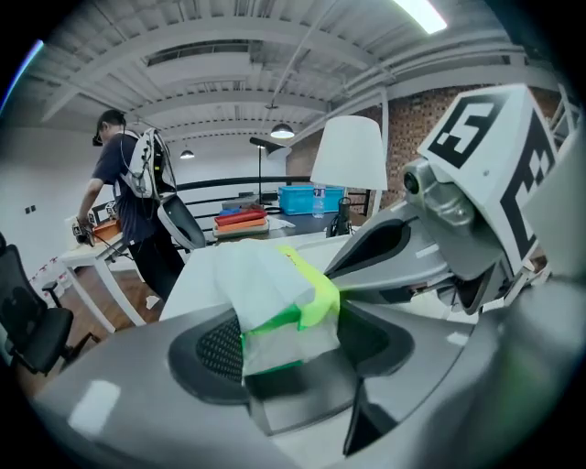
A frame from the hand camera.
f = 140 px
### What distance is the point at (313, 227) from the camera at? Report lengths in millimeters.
About 616 mm.

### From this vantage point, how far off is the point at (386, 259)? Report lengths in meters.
About 0.087 m.

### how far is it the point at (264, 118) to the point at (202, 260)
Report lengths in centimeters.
About 517.1 cm.

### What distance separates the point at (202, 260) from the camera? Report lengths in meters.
About 0.359 m.

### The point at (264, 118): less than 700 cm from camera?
Yes.

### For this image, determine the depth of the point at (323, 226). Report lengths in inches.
About 24.8 in.

